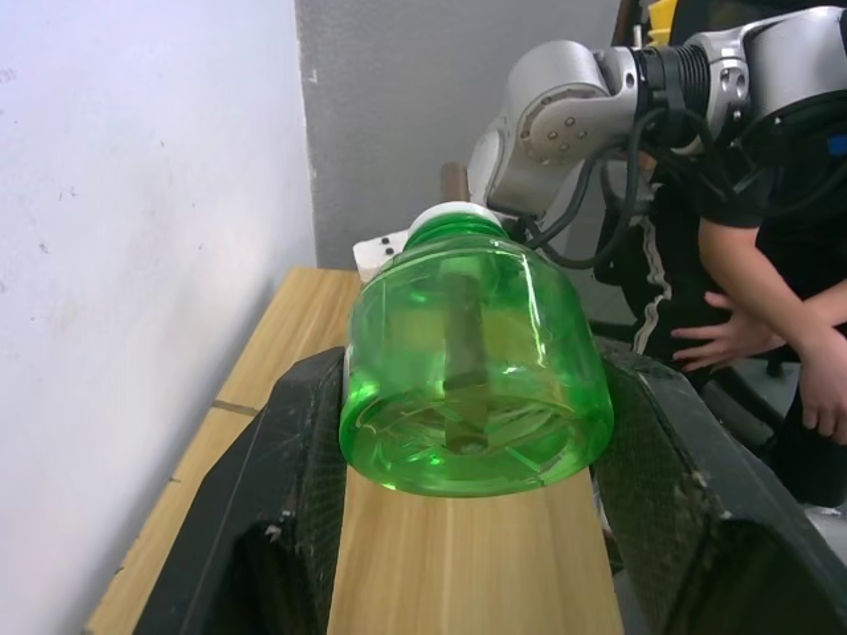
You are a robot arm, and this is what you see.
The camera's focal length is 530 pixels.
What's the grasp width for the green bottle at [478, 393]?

Approximately 1.5 in.

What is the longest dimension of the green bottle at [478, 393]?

Probably 2.1 in.

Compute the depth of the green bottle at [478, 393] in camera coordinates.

About 2.7 in from the camera.

